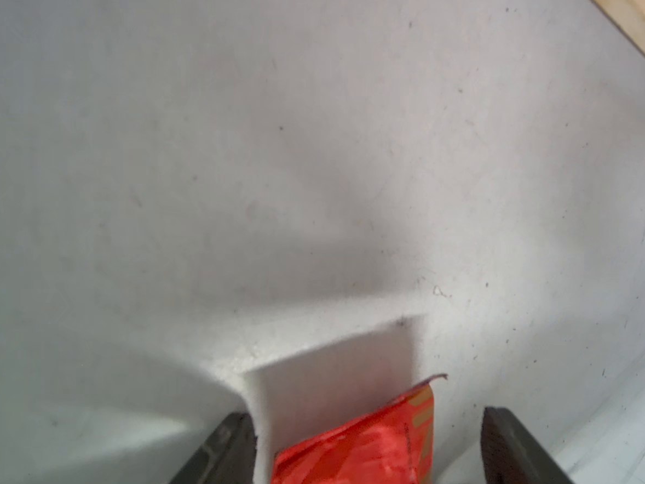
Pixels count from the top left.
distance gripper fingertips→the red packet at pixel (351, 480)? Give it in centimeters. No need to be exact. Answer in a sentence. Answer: The gap between the jaw tips and the red packet at pixel (351, 480) is about 2 cm.
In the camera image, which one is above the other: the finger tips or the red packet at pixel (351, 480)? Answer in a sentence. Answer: In the camera image, the finger tips are above the red packet at pixel (351, 480).
